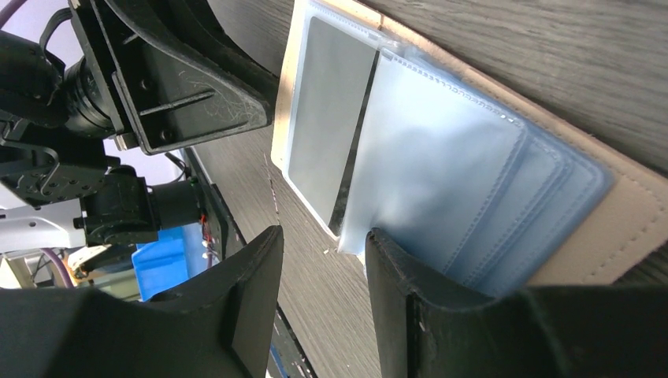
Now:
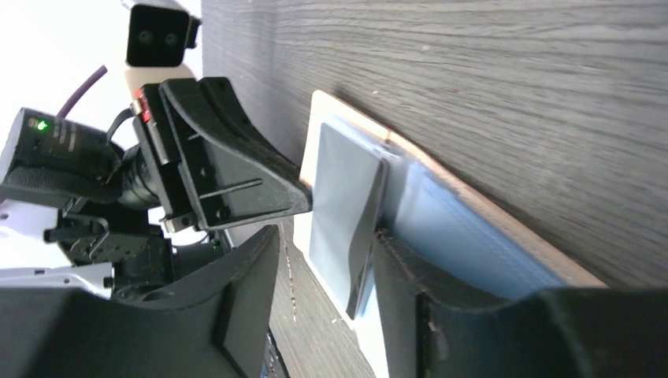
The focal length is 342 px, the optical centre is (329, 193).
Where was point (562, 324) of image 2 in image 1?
on the gripper
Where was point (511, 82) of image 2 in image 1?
out of view
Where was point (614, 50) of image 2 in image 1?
out of view
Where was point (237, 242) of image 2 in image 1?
[215, 177]
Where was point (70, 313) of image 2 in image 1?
on the gripper
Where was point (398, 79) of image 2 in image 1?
out of view
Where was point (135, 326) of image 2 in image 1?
on the gripper
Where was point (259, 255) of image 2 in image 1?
on the gripper
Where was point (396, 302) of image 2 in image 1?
on the gripper
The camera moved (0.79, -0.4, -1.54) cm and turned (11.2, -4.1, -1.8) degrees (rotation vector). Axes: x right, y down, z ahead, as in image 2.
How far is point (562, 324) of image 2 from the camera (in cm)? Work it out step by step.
Match in image 1: it moves with the camera, so can't triangulate
Depth by eye ≈ 3.4 cm
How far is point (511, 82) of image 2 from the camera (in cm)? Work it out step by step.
Match in image 1: out of view, so can't triangulate
Depth by eye ≈ 9.4 cm
